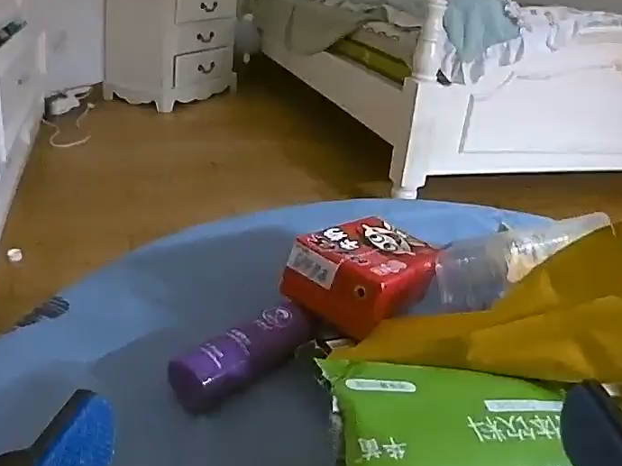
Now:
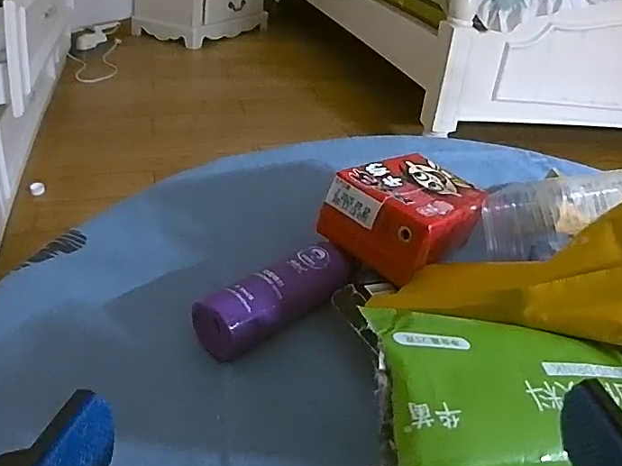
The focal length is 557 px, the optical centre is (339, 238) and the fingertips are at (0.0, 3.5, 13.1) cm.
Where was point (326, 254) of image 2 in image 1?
[290, 314]
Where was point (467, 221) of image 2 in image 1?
[421, 277]
